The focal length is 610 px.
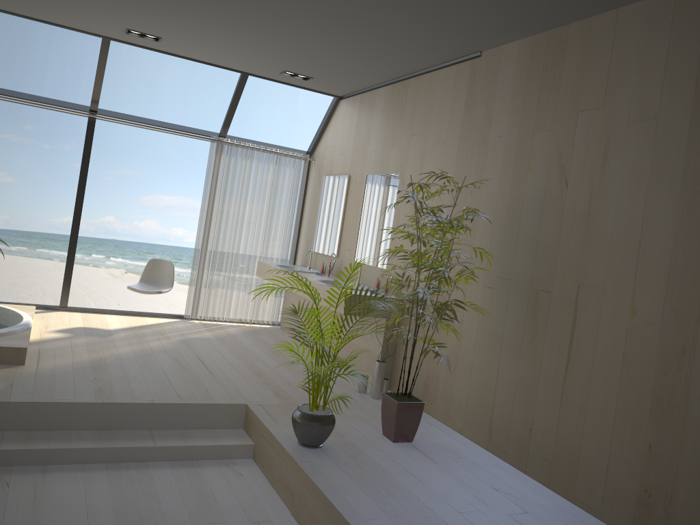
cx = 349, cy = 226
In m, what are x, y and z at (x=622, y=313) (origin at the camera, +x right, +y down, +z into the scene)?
(1.42, 0.45, 3.15)

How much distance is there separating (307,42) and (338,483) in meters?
3.41

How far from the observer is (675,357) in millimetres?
2851

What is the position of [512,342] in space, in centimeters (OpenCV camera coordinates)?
(103, 74, 384)

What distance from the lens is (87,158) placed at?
20.8 feet

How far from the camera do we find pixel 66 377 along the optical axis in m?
4.12

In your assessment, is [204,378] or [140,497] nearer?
[140,497]

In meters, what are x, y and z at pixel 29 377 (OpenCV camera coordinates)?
(-2.13, 1.00, 4.01)

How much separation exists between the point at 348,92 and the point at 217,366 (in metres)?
3.22

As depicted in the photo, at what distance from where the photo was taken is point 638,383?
301 cm

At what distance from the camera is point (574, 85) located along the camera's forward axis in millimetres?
3667

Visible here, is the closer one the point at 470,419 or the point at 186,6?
the point at 470,419

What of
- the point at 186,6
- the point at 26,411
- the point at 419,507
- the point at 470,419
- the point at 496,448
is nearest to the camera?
the point at 419,507

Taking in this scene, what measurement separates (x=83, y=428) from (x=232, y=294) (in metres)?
3.32

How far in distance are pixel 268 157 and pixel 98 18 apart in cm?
246

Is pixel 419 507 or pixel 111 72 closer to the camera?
pixel 419 507

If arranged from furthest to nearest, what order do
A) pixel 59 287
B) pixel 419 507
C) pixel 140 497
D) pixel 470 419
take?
pixel 59 287 → pixel 470 419 → pixel 140 497 → pixel 419 507

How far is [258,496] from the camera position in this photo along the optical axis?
11.0 feet

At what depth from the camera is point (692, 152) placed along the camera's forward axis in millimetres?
2915

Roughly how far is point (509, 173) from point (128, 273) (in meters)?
14.2

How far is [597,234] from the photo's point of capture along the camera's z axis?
11.0 ft

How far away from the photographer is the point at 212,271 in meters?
6.90

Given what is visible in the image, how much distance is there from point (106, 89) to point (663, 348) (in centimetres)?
1571
